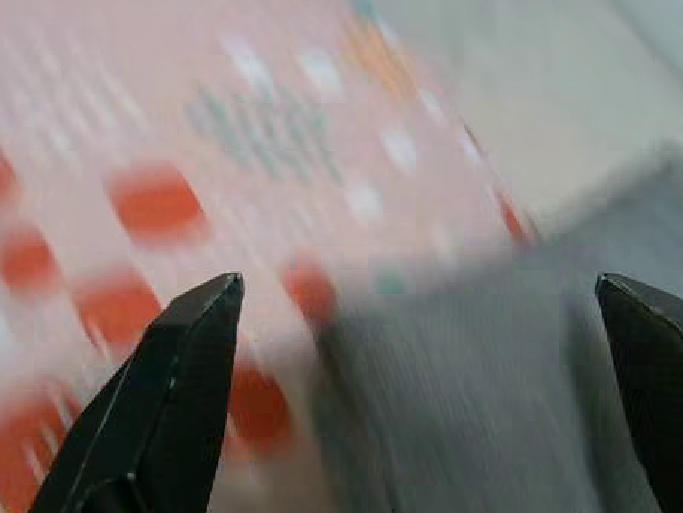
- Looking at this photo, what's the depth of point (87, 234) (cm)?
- Approx. 21.6 centimeters
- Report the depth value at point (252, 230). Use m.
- Approx. 0.229 meters
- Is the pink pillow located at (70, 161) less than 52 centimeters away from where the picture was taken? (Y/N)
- Y
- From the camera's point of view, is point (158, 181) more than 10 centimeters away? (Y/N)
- Y
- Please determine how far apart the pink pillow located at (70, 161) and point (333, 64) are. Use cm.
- Approx. 13.2 centimeters
